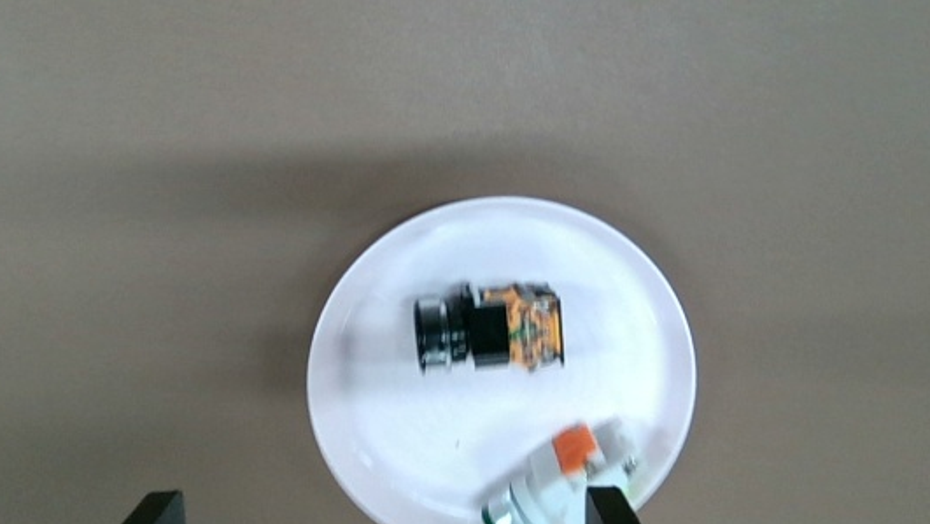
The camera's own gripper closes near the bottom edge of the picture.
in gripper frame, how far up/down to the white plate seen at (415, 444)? In the gripper frame, the vertical correction needed to align with the white plate seen at (415, 444) is 59 millimeters down.
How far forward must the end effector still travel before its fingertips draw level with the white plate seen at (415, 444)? Along the tool axis, the white plate seen at (415, 444) sits beyond the tool tip by 177 millimeters.
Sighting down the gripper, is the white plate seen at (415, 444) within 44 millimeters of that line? Nope
